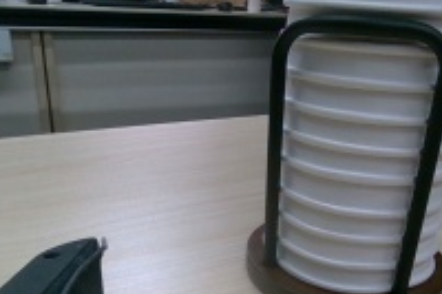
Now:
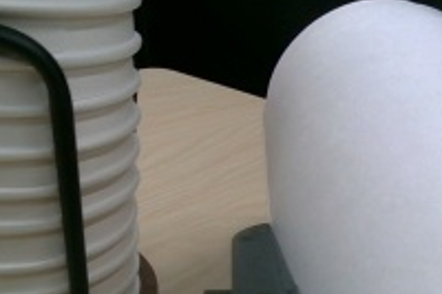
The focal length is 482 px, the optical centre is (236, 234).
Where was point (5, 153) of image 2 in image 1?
[391, 119]
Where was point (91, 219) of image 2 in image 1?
[436, 182]
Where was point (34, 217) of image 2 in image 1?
[391, 173]
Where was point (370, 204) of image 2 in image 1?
out of view
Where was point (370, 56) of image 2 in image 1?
out of view
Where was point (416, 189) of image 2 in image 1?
out of view
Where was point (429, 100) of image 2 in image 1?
out of view
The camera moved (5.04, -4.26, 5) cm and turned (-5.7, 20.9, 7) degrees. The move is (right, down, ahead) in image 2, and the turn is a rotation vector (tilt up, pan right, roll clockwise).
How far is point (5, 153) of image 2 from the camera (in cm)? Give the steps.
In image 1: (391, 119)
Lens distortion: small
With the camera's turn undone = (391, 119) rotated by (5.7, -20.9, -7) degrees = (194, 65)
Shift in x = 194 - 5 = 189 px
Pixels from centre = 194 - 236 = -42 px
Depth = (focal length × move right - pixels from centre × move ahead) / shift = (482 × 5.04 - (-42) × 5) / 189 = (2429.28 - (-210)) / 189 = 2639.28 / 189 = 14.0 cm
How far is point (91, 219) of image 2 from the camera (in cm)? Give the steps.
In image 1: (436, 182)
Lens distortion: small
With the camera's turn undone = (436, 182) rotated by (5.7, -20.9, -7) degrees = (242, 126)
Shift in x = 242 - 91 = 151 px
Pixels from centre = 242 - 236 = 6 px
Depth = (focal length × move right - pixels from centre × move ahead) / shift = (482 × 5.04 - 6 × 5) / 151 = (2429.28 - 30) / 151 = 2399.28 / 151 = 15.9 cm
